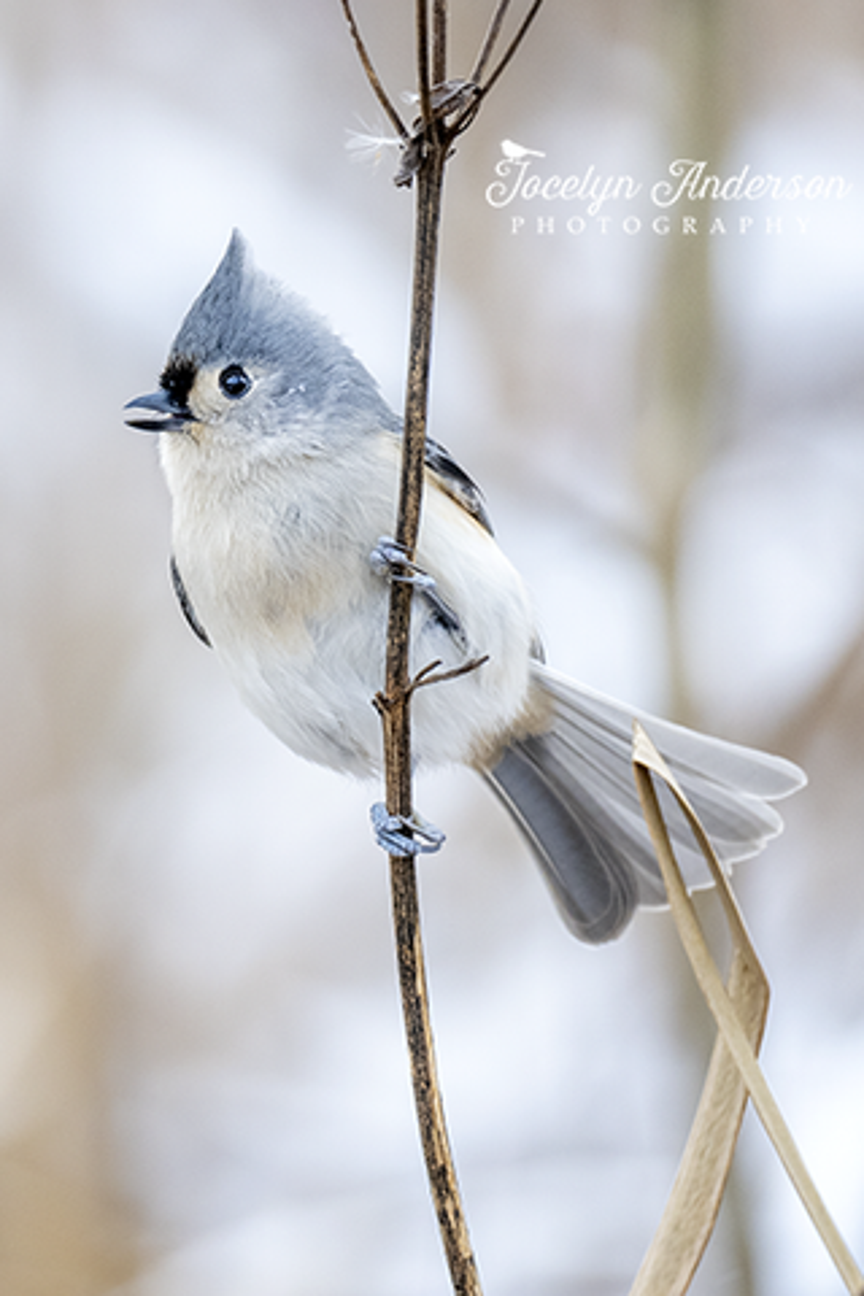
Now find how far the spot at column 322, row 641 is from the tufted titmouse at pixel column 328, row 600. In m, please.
0.010 meters.
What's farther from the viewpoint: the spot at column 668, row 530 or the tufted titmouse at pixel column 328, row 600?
The spot at column 668, row 530.
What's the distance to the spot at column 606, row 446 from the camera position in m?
0.479 meters.
